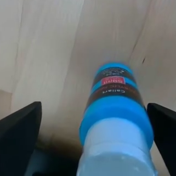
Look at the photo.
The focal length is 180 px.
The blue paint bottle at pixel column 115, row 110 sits 3.5 centimeters from the gripper's fingertips.
